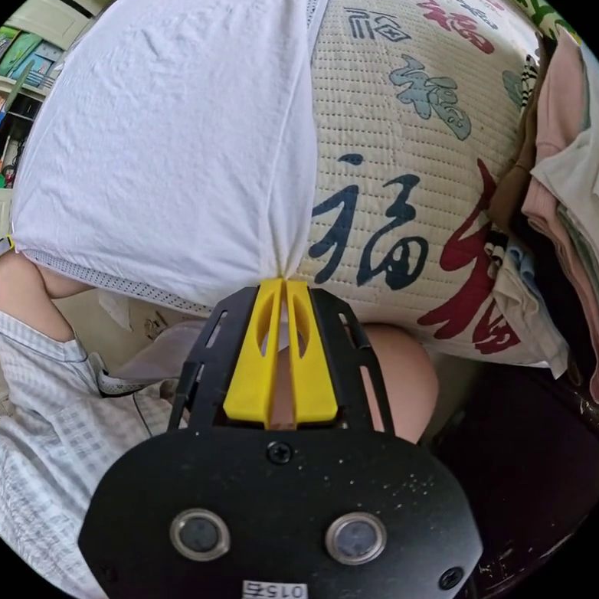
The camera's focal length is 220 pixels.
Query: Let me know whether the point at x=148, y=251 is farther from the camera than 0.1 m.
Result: yes
